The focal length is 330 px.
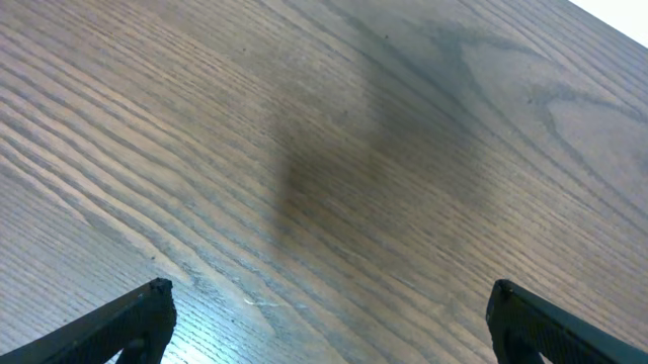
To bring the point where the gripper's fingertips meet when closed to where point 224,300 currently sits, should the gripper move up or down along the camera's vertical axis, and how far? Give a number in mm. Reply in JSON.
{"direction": "down", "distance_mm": 41}

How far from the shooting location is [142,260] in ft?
0.68

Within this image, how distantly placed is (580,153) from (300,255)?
235 millimetres

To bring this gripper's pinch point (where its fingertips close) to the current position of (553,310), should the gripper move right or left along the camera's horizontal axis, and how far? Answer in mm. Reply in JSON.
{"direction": "right", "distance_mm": 52}

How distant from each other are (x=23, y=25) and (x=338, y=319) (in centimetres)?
29.3

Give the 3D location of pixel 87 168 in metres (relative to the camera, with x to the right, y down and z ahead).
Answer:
(-0.156, -0.009, 0.213)

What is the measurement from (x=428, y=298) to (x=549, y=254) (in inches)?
3.94

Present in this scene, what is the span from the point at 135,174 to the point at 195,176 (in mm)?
39

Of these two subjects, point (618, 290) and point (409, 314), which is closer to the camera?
point (409, 314)

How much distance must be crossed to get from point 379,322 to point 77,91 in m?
0.26

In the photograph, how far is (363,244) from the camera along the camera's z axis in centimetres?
22.5

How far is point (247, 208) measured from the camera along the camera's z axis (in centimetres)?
22.0

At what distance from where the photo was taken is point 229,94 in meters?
0.23

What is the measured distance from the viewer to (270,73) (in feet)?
0.79

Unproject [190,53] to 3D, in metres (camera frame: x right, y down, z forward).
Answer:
(-0.098, -0.093, 0.236)

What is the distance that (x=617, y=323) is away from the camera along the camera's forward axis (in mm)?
238

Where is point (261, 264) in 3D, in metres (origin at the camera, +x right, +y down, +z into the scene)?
(-0.042, 0.054, 0.215)

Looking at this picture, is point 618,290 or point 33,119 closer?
point 33,119

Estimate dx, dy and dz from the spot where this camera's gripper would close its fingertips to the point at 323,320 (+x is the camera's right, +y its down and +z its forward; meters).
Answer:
(-0.001, 0.056, 0.118)

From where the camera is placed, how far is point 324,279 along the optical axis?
0.22 meters

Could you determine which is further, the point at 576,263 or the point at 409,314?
the point at 576,263

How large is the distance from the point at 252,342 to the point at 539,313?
6.99 inches

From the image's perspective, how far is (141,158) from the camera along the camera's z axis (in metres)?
0.22

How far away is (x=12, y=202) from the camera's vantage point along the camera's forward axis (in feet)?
0.67

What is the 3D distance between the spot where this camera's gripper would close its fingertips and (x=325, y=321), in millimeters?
131
